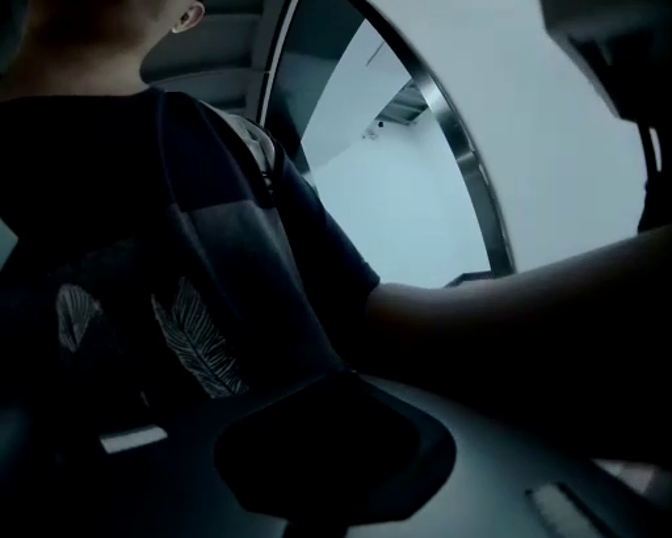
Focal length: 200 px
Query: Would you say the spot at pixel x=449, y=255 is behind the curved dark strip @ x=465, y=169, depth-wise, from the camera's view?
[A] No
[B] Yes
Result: [B] Yes
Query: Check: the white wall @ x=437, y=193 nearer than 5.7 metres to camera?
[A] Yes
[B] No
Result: [A] Yes
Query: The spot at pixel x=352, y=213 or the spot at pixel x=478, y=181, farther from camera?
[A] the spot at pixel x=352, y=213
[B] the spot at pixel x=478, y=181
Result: [A] the spot at pixel x=352, y=213
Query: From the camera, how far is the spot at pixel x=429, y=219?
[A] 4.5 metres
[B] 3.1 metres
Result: [B] 3.1 metres
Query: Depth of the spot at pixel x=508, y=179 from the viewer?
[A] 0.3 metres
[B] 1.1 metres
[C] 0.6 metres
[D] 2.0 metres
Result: [A] 0.3 metres
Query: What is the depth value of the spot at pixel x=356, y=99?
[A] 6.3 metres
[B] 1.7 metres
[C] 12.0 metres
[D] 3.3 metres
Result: [B] 1.7 metres
